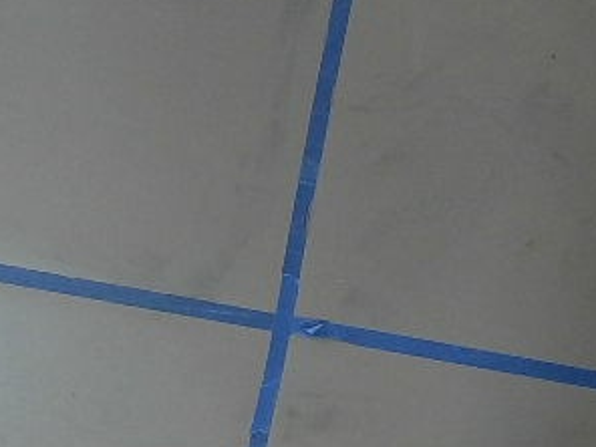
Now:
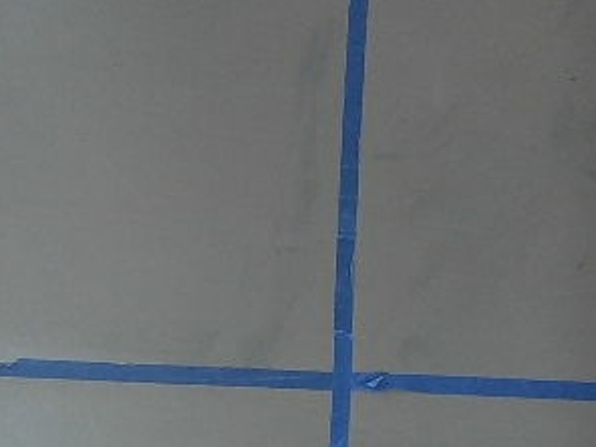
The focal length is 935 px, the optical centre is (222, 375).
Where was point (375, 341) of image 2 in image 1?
[320, 289]
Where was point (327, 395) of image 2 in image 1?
[266, 335]
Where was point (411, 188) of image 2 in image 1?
[377, 143]
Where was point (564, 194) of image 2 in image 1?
[526, 170]
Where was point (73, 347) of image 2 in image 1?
[26, 254]
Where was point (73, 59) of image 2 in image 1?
out of view
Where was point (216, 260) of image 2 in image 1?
[176, 188]
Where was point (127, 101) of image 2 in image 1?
[109, 16]
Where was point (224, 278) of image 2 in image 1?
[182, 207]
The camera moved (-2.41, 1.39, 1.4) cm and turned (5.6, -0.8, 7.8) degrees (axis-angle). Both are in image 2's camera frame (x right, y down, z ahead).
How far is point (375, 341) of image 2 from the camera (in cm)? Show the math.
Same point in image 1: (320, 289)
Lens distortion: small
Corrected for the turn = (320, 289) rotated by (-5.6, 0.8, -7.8) degrees = (326, 367)
Shift in x = 326 - 375 = -49 px
Pixels from centre = 326 - 222 = 104 px
Depth = (focal length * move right - pixels from centre * move ahead) / shift = (935 * (-2.41) - 104 * 1.4) / (-49) = (-2253.35 - 145.6) / (-49) = -2398.95 / (-49) = 49.0 cm
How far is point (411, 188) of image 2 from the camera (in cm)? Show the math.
Same point in image 1: (377, 143)
Lens distortion: small
Corrected for the turn = (377, 143) rotated by (-5.6, 0.8, -7.8) degrees = (361, 218)
Shift in x = 361 - 411 = -50 px
Pixels from centre = 361 - 222 = 139 px
Depth = (focal length * move right - pixels from centre * move ahead) / shift = (935 * (-2.41) - 139 * 1.4) / (-50) = (-2253.35 - 194.6) / (-50) = -2447.95 / (-50) = 49.0 cm
